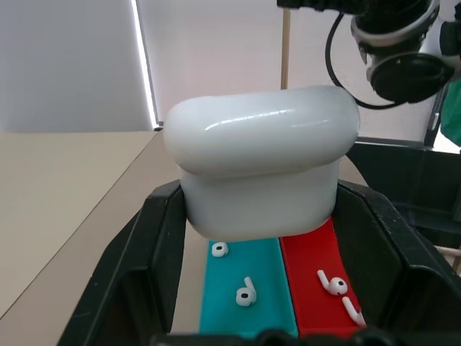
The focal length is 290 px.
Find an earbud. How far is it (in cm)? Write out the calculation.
Location: (336, 287)
Opposite edges: (319, 278), (346, 290)
Size in pixels = sqrt((346 - 319)^2 + (290 - 278)^2) = 30 px
Actual size: about 2.6 cm
Depth = focal length * actual size / size in pixels = 290 * 2.6 / 30 = 25.1 cm
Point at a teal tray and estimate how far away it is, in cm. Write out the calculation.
Location: (256, 259)
Opposite edges: (204, 288), (288, 287)
Size in pixels = sqrt((288 - 204)^2 + (288 - 287)^2) = 84 px
Actual size: about 7.8 cm
Depth = focal length * actual size / size in pixels = 290 * 7.8 / 84 = 26.9 cm
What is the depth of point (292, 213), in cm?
8.9
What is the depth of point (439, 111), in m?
0.843
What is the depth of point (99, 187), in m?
0.466
